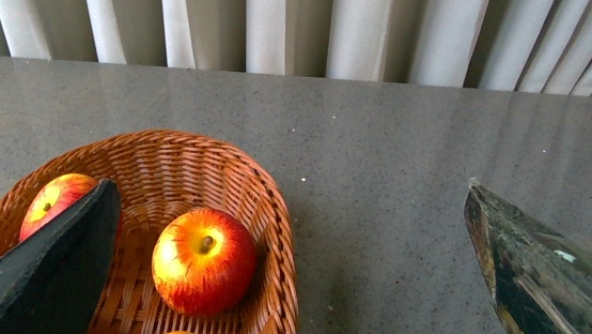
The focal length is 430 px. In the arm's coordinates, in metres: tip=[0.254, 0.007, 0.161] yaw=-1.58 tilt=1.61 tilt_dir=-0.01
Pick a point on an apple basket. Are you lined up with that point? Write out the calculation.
Apple basket: at (168, 173)
Spot straight below the gripper: below the image
Offset right in the image ≈ -0.081 m
Offset up in the image ≈ 0.257 m
Image right, in the arm's axes = (cos(yaw), sin(yaw)) = (cos(-1.58), sin(-1.58)) = (-0.009, -1.000)
Image up, in the arm's axes = (-sin(yaw), cos(yaw)) = (1.000, -0.009)
Move = offset right * image right + offset up * image up = -0.081 * (-0.009, -1.000) + 0.257 * (1.000, -0.009) = (0.258, 0.079) m
New position = tip + move = (0.254, 0.007) + (0.258, 0.079) = (0.512, 0.086) m
Distance to move = sqrt(0.258^2 + 0.079^2) = 0.270 m
Lined up (within 0.02 m)? 0.270 >= 0.02, so no
